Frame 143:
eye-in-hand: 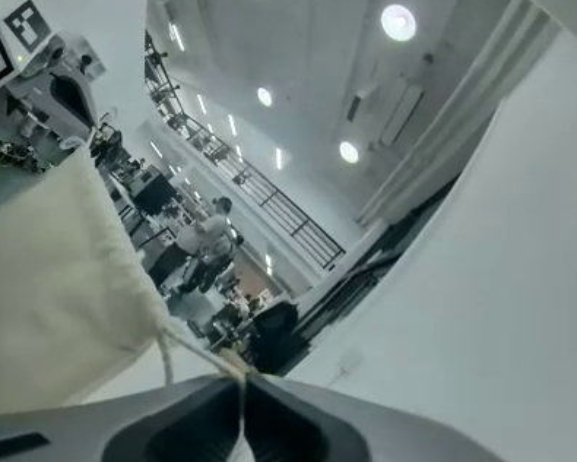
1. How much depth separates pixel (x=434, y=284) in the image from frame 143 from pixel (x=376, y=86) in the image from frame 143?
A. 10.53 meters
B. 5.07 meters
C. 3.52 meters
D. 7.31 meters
C
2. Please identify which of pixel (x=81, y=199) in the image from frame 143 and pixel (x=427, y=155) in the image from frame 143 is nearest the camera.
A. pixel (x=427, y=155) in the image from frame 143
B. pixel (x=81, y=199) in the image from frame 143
B
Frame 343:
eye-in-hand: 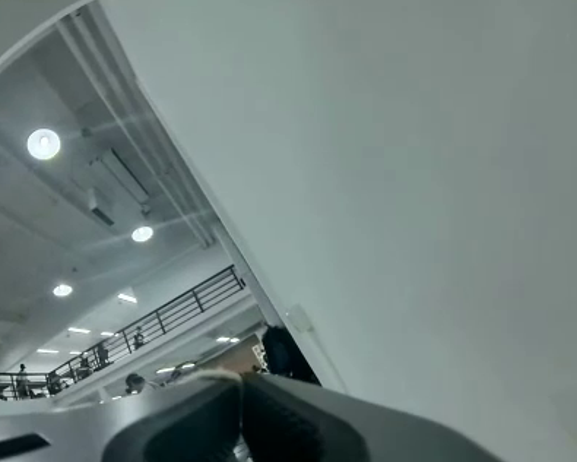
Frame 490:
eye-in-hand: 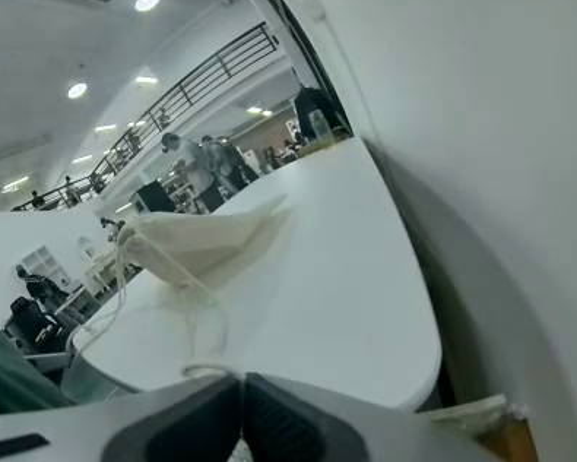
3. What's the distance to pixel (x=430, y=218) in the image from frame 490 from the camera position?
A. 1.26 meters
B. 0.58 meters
B
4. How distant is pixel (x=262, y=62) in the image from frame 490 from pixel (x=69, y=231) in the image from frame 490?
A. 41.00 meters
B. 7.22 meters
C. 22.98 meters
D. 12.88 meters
B
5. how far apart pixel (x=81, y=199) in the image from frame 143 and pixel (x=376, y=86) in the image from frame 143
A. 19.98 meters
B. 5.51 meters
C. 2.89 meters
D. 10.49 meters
B
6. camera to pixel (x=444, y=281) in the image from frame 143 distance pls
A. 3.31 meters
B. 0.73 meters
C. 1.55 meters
B
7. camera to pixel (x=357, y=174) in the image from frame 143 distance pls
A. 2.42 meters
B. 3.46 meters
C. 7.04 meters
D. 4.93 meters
C
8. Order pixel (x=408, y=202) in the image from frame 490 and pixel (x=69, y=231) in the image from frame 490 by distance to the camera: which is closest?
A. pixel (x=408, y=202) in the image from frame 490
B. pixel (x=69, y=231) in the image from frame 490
A
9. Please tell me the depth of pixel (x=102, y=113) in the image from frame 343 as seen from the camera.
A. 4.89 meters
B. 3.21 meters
B
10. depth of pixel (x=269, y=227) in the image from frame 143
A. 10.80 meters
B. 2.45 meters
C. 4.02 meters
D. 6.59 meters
D
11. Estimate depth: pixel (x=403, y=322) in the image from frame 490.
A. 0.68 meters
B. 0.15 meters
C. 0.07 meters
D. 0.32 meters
B
